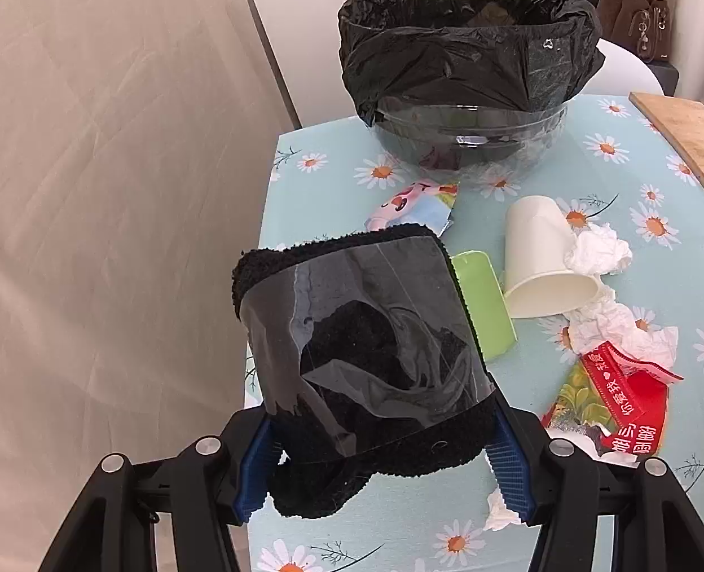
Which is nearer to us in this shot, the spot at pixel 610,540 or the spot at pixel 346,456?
The spot at pixel 346,456.

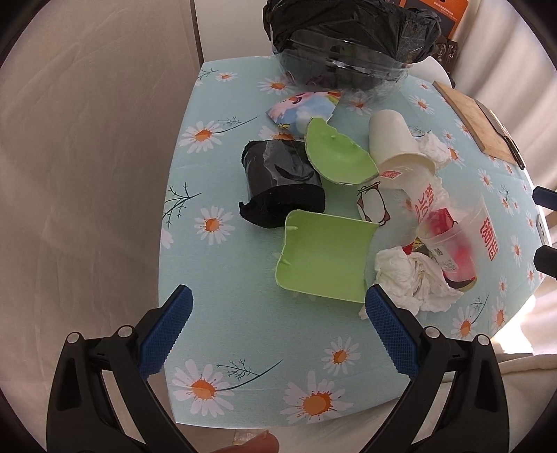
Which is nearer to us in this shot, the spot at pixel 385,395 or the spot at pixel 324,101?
The spot at pixel 385,395.

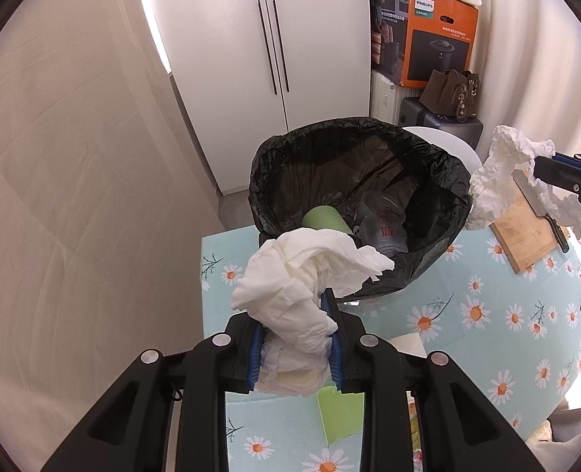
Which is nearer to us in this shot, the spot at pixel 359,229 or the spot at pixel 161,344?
The spot at pixel 359,229.

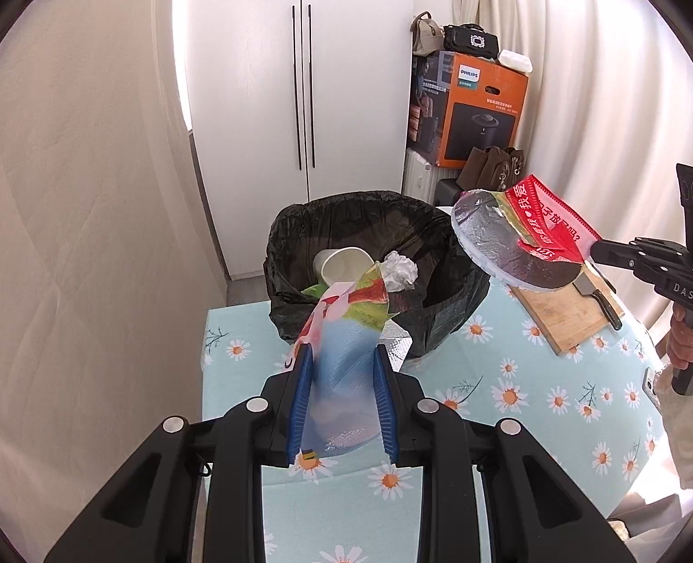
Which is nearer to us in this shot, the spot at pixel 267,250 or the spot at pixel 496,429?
The spot at pixel 496,429.

